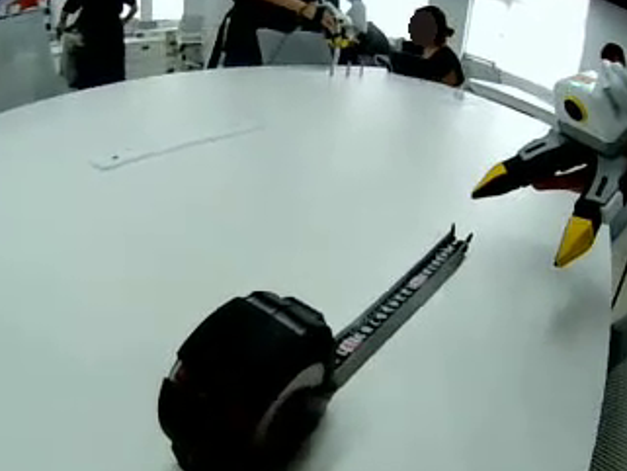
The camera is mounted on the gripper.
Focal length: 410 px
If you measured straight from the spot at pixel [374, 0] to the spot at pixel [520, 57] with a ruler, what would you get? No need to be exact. 91 inches
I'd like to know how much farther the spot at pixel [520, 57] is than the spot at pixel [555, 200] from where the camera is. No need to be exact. 163 inches
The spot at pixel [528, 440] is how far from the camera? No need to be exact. 9 inches
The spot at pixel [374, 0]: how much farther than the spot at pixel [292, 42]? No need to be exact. 159 inches
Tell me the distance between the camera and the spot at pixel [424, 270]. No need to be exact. 14 inches
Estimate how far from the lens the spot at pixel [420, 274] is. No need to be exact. 14 inches
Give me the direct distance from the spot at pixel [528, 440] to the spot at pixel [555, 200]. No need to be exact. 23 inches
